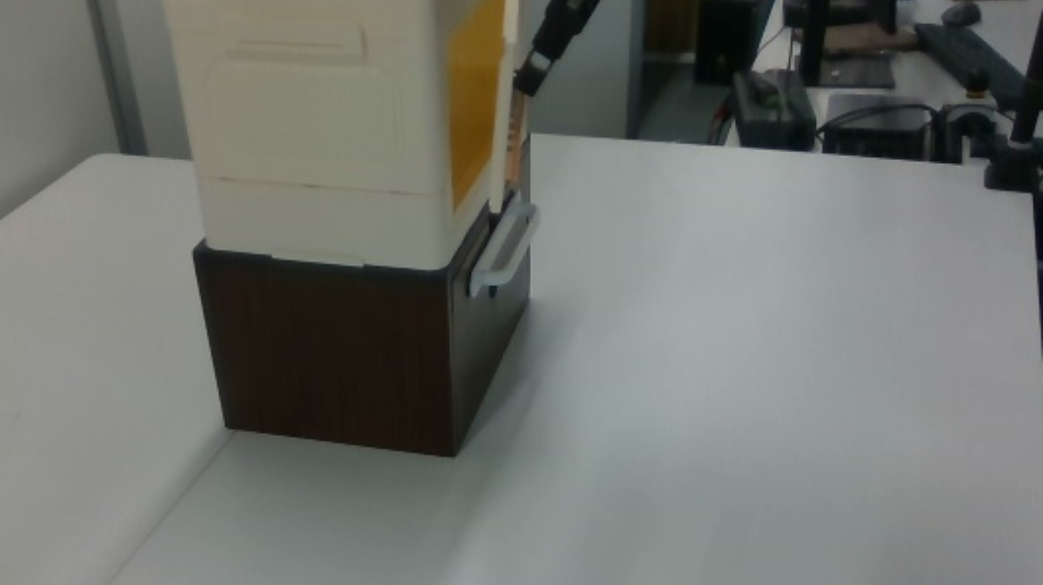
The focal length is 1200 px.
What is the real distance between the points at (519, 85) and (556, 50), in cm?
5.8
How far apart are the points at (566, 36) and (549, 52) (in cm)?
2.8
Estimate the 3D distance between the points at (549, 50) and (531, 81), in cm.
3.7
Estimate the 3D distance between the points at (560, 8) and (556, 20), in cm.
1.6
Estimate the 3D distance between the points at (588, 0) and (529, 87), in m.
0.091
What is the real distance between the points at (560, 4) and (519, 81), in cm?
9.4
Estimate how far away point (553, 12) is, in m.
0.953
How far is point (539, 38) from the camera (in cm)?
98.2
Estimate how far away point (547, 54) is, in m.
1.004
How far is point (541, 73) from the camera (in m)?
1.024
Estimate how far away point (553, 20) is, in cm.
96.0
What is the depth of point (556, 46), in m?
0.987
